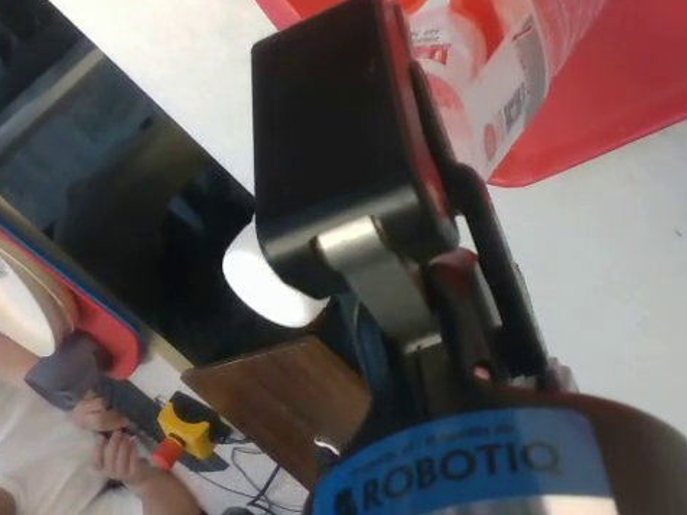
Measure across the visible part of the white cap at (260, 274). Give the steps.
True size ≈ 3.1 cm
Edge pixels: (232, 244), (306, 324)
Size in pixels = √((306 − 232)² + (324 − 244)²) = 109 px
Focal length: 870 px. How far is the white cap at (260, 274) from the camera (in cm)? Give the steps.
Depth = focal length × true size / size in pixels = 870 × 3.1 / 109 = 24.7 cm
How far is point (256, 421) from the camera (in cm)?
118.6
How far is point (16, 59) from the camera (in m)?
1.39
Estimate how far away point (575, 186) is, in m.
0.48
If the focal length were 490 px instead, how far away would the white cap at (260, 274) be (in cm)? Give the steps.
Depth = focal length × true size / size in pixels = 490 × 3.1 / 109 = 13.9 cm
